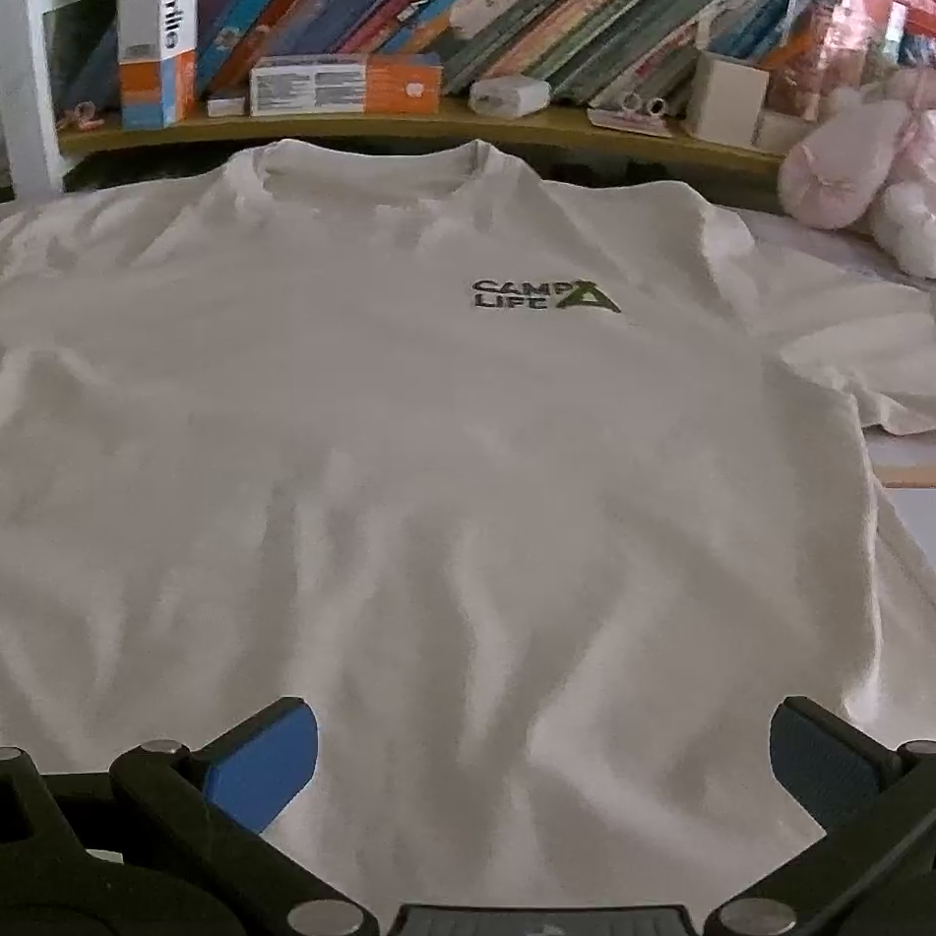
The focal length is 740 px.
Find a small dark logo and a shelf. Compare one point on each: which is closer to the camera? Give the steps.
Small dark logo: at (545, 296), depth ~ 37.5 cm
Shelf: at (417, 131), depth ~ 49.0 cm
Compare the depths: 37.5 < 49.0
Closer to the camera: small dark logo
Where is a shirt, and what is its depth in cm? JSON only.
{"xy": [366, 464], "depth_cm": 27.2}
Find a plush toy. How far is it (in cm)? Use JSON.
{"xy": [928, 168], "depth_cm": 45.4}
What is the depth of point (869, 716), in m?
0.21
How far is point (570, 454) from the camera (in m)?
0.29
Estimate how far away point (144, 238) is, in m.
0.38
